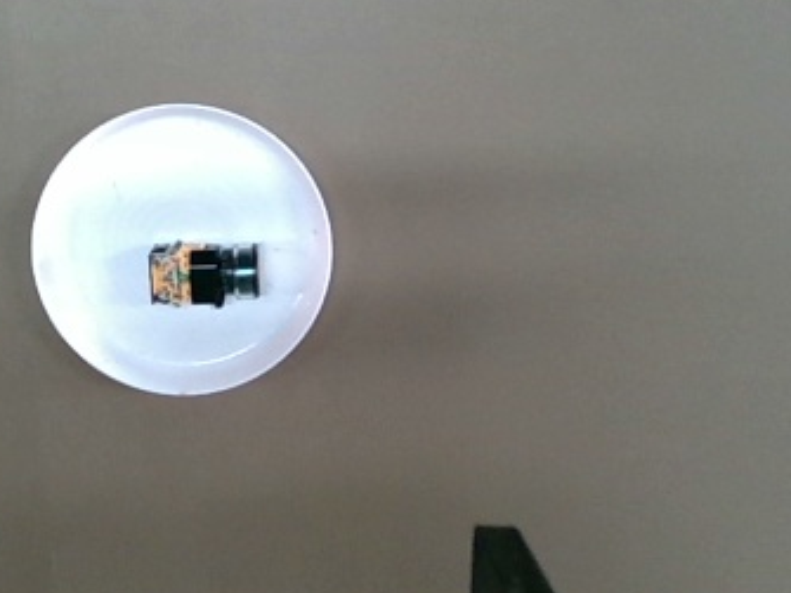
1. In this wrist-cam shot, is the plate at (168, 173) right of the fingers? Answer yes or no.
no
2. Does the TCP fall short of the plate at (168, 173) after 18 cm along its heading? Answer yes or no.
yes
